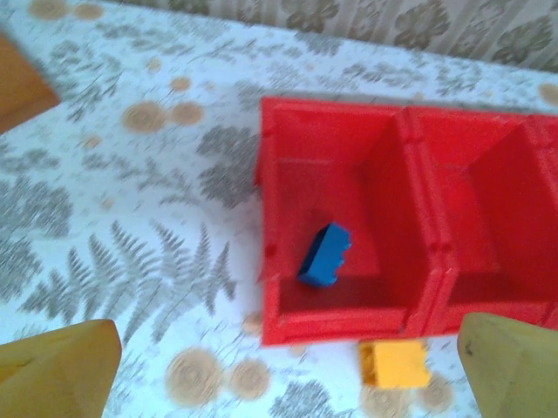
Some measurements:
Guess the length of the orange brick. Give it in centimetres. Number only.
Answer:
4.9
